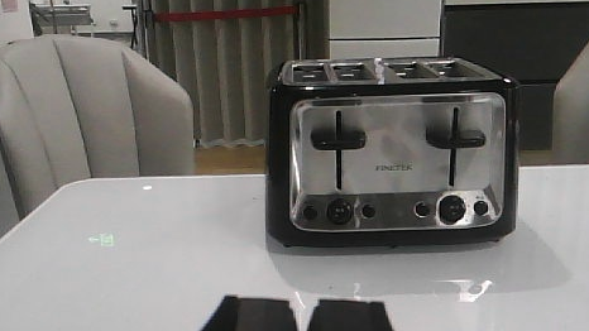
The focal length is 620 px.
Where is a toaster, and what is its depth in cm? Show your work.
Position in the image: (392, 152)
Edges: (267, 151), (516, 151)
Size in pixels = 516 − 267 = 249 px
Real size ≈ 25.0 cm
Distance = focal length × real size / size in pixels = 620 × 25.0 / 249 = 62.2 cm
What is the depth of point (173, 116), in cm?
162.1
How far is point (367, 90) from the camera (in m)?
0.60
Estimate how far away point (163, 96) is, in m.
1.61
